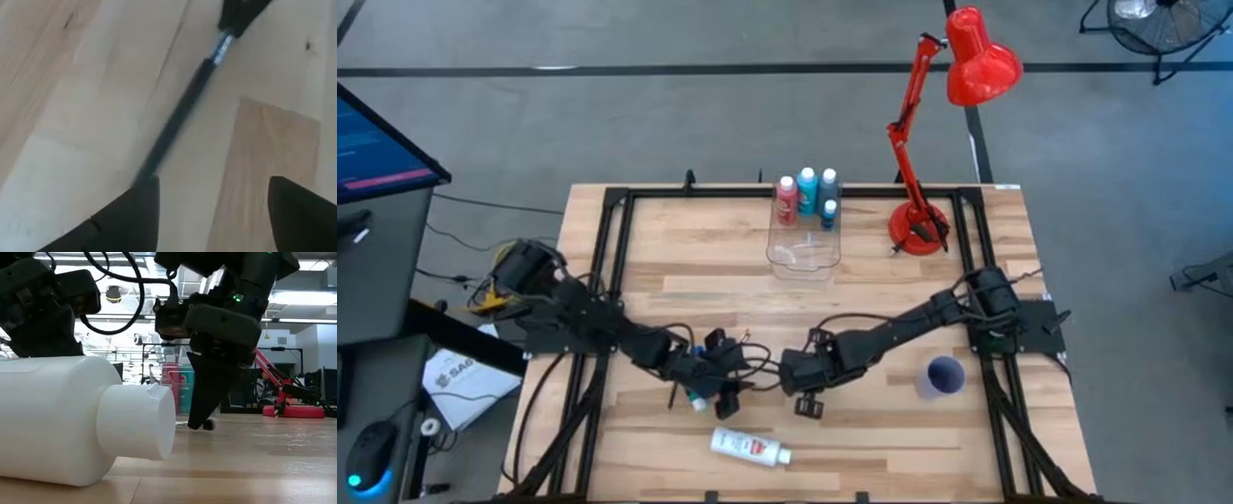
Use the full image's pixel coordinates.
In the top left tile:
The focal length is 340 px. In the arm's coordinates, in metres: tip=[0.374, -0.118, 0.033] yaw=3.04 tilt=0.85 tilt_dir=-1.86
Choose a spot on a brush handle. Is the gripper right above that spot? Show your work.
Brush handle: at (178, 125)
Where the gripper would land: (193, 217)
Gap right in the image ≈ -0.007 m
Gap up in the image ≈ 0.043 m
Image right, in the arm's axes = (cos(yaw), sin(yaw)) = (cos(3.04), sin(3.04)) = (-0.995, 0.101)
Image up, in the arm's axes = (-sin(yaw), cos(yaw)) = (-0.101, -0.995)
Move = gap right × image right + gap up × image up = -0.007 × (-0.995, 0.101) + 0.043 × (-0.101, -0.995) = (0.003, -0.043) m
Goal = tip + move = (0.374, -0.118) + (0.003, -0.043) = (0.377, -0.161) m
Length of the move = √(0.003² + (-0.043)²) = 0.043 m
Lined up (within 0.02 m)? 0.043 ≥ 0.02, so no
